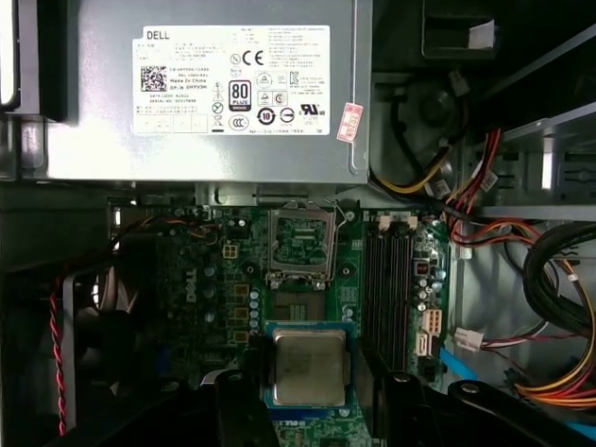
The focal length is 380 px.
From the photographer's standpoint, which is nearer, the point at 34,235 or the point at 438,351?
the point at 34,235

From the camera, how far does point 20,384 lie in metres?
0.144

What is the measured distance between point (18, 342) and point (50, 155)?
0.245 ft

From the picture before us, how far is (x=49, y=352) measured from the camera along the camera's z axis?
0.499 ft

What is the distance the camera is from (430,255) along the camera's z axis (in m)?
0.293

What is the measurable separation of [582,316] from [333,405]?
205mm

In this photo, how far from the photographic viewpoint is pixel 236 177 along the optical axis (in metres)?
0.150

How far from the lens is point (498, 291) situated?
1.025 feet

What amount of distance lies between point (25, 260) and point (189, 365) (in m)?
0.178

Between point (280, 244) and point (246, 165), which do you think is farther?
point (280, 244)

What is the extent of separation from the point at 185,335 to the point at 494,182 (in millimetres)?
259

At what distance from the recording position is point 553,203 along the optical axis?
0.980ft

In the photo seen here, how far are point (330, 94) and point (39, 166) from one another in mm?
119

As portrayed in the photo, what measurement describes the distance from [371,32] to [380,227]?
15.6 centimetres

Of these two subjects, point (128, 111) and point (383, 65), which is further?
point (383, 65)

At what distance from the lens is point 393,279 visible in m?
0.288

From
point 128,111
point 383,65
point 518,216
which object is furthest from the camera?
point 383,65

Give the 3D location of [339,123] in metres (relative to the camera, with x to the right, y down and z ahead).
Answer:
(0.016, -0.040, 0.149)

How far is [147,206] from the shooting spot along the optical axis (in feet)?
0.943

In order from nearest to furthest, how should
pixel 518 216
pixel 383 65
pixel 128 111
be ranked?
1. pixel 128 111
2. pixel 518 216
3. pixel 383 65

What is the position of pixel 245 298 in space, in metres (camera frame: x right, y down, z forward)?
(-0.041, 0.058, 0.291)

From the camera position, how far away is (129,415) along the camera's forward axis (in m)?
0.084

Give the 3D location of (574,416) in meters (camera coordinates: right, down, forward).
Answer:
(0.194, 0.135, 0.259)
